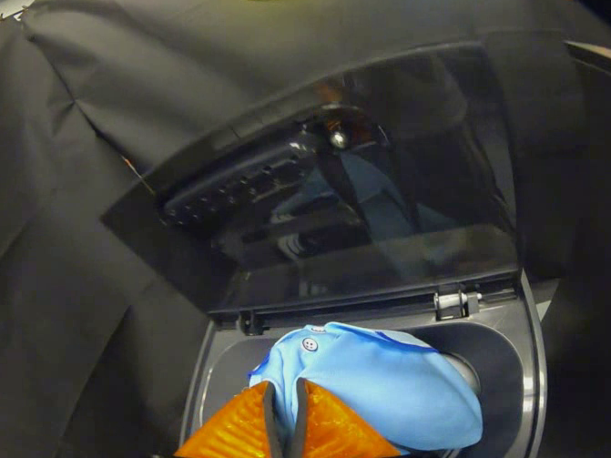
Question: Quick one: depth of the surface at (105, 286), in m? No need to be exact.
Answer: Around 0.55 m.

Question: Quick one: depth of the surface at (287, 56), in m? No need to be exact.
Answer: Around 0.56 m.

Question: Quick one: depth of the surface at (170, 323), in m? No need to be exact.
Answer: Around 0.66 m.

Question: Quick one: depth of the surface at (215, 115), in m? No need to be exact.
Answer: Around 0.63 m.

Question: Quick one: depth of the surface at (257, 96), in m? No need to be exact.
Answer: Around 0.61 m.

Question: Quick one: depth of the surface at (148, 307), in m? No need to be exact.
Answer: Around 0.63 m.

